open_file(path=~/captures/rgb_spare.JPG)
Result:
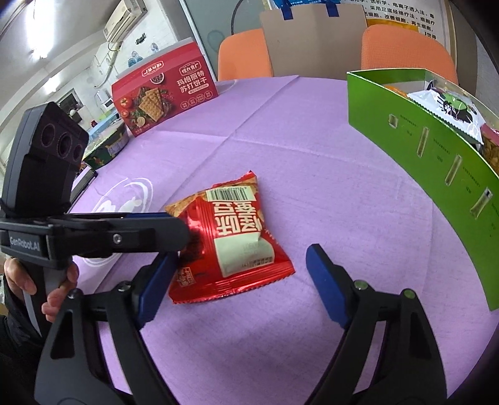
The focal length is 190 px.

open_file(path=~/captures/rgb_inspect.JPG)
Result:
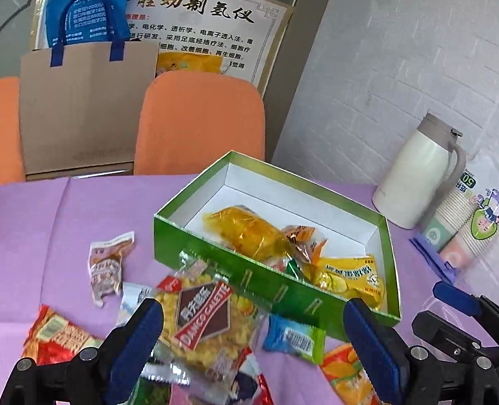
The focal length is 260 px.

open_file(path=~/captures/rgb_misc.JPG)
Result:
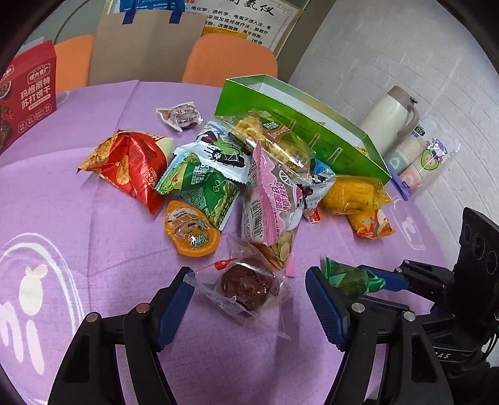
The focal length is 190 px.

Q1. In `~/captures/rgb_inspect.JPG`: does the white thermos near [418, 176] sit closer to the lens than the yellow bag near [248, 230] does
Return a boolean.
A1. false

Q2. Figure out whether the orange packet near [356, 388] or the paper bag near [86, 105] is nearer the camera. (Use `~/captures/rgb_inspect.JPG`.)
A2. the orange packet

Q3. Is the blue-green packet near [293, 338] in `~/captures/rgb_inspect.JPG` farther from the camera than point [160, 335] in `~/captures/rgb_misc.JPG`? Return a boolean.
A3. true

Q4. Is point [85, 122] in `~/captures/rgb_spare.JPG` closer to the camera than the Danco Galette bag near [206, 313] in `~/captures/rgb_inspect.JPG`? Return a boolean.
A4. false

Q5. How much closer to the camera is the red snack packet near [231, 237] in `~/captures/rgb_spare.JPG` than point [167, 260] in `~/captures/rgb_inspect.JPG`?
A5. 16.2 cm

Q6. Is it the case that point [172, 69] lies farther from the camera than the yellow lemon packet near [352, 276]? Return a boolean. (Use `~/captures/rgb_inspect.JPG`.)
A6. true

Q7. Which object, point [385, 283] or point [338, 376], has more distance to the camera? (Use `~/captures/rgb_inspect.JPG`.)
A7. point [385, 283]

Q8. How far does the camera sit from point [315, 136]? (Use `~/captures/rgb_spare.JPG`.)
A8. about 20.2 cm

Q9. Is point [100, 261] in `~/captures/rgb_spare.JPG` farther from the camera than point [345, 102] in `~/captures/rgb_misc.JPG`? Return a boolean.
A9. false

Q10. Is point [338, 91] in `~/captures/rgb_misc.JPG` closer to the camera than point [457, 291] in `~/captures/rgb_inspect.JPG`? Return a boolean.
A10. false

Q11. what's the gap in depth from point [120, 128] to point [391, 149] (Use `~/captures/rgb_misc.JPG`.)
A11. about 27.9 cm

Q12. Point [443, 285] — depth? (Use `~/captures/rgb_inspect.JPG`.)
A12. about 18.7 cm

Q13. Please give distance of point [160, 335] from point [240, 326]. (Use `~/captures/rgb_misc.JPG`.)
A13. about 6.7 cm

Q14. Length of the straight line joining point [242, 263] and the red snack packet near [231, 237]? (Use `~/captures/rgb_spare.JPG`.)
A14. about 1.8 cm

